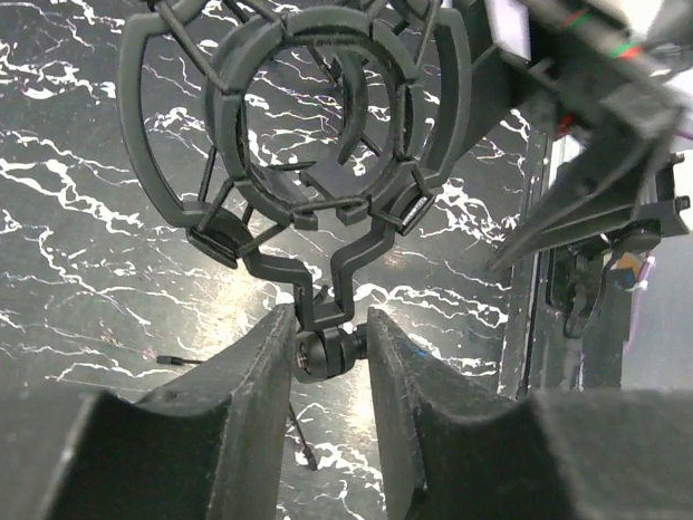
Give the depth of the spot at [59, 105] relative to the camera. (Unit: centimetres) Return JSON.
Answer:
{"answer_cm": 45.9}
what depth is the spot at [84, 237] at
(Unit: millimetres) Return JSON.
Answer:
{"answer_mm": 429}
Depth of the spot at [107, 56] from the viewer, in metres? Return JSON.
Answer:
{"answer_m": 0.485}
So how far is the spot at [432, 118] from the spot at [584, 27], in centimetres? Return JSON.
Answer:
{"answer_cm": 39.0}
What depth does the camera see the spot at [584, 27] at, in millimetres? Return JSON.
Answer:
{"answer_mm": 181}
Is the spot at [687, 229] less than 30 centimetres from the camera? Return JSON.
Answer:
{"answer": false}
